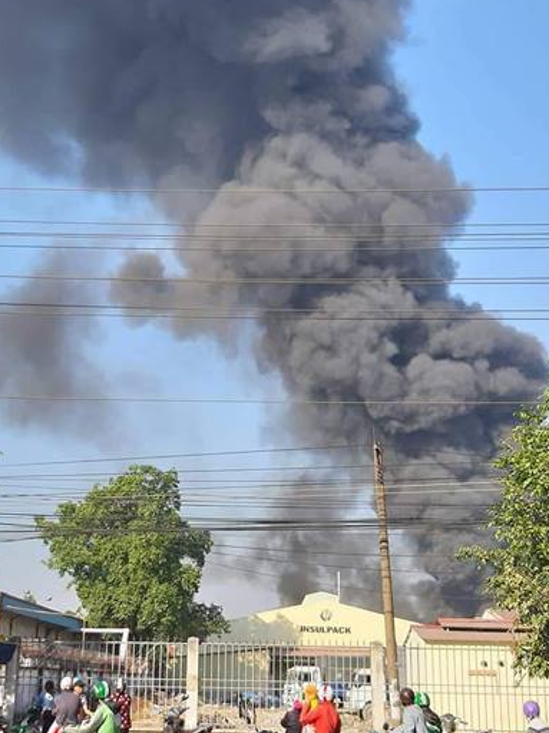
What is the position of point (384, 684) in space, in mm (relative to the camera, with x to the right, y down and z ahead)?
(1993, 5765, 19945)

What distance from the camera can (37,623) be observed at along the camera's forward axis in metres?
46.5

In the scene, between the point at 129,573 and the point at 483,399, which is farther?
the point at 129,573

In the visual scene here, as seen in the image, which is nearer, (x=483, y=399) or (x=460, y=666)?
(x=460, y=666)

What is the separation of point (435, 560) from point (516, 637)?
20.0 m

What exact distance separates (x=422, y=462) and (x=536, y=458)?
24.7 m

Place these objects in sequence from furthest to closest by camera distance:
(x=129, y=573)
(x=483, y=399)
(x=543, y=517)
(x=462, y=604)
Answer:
(x=129, y=573)
(x=462, y=604)
(x=483, y=399)
(x=543, y=517)

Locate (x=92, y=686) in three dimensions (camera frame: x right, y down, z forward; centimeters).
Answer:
(-313, 550, 1873)

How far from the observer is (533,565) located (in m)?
18.5

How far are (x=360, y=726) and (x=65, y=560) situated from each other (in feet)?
136

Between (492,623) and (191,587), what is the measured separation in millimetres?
28339

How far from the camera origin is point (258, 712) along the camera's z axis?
1932cm

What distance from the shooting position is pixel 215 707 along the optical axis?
1938 cm

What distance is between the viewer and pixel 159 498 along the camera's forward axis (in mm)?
59840

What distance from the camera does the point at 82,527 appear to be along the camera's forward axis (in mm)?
59426

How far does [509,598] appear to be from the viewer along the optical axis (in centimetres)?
1891

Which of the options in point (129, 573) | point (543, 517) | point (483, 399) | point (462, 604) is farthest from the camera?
point (129, 573)

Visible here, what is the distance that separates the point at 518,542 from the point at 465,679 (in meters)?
3.64

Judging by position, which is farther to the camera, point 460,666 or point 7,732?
point 460,666

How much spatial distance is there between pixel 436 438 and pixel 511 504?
23.4 metres

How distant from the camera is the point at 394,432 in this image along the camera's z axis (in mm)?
41918

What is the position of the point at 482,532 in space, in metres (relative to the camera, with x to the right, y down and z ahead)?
(7.73, 6.21, 41.35)

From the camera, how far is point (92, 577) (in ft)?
194
